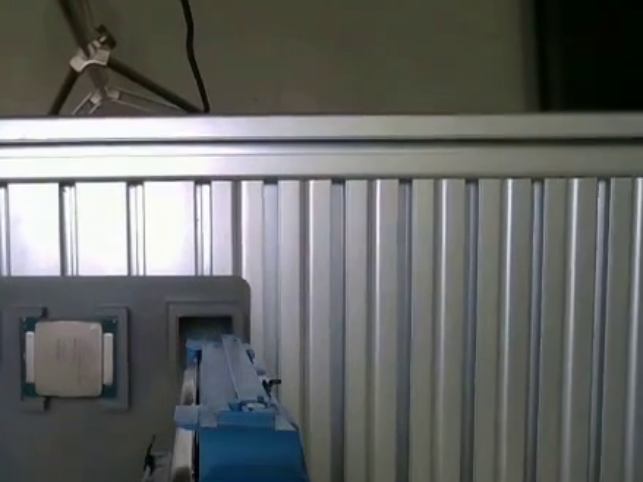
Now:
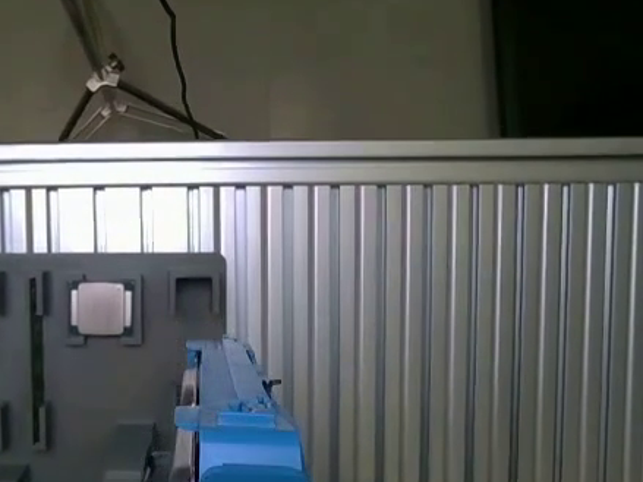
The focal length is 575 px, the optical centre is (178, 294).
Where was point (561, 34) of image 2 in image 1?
[616, 9]
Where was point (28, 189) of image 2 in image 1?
out of view
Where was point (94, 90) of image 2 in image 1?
[79, 69]
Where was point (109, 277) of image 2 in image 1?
[80, 313]
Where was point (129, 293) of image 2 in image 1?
[110, 337]
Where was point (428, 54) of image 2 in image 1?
[460, 34]
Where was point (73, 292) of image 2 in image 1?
[29, 334]
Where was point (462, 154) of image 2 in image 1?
[585, 136]
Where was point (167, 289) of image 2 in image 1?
[165, 330]
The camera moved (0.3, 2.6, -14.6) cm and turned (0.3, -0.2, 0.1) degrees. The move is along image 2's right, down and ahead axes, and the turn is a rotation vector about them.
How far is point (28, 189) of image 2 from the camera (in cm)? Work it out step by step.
Same point in image 1: out of view, so can't triangulate
Depth by eye ~ 48.0 cm
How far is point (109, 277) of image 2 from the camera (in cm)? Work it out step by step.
Same point in image 1: (80, 313)
Lens distortion: small
Corrected for the turn = (80, 313) rotated by (-0.3, 0.2, -0.1) degrees = (82, 316)
Shift in y = 316 - 277 = 39 px
Pixels from centre = 316 - 294 = 22 px
Depth = (focal length * move down - pixels from centre * move ahead) / shift = (575 * 2.6 - 22 * (-14.6)) / 39 = (1495 - (-321.2)) / 39 = 1816.2 / 39 = 46.6 cm
